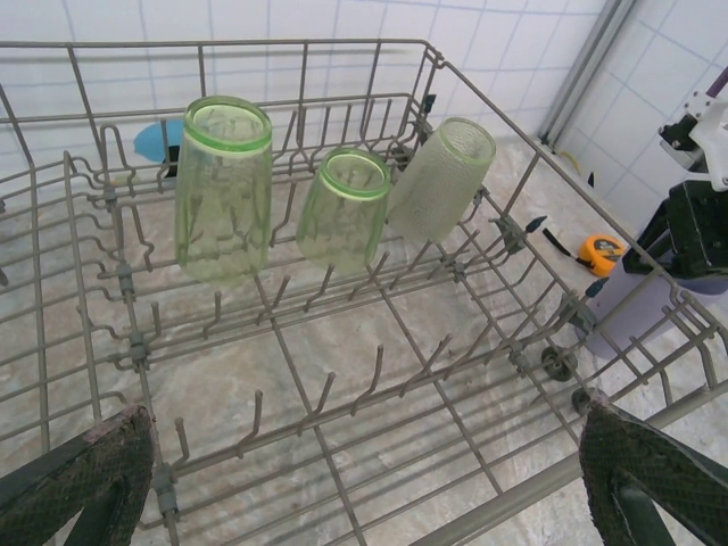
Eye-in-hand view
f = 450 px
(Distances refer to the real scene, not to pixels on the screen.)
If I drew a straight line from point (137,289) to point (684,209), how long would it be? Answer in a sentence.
Point (137,289) and point (684,209) are 0.458 m apart.
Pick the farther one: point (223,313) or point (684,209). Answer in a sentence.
Of point (223,313) and point (684,209), the more remote from the camera is point (223,313).
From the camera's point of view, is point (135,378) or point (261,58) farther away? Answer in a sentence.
As for point (261,58) and point (135,378), the farther away is point (261,58).
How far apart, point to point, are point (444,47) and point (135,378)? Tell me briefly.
Straight-line distance, point (444,47) to point (135,378): 0.544 m.
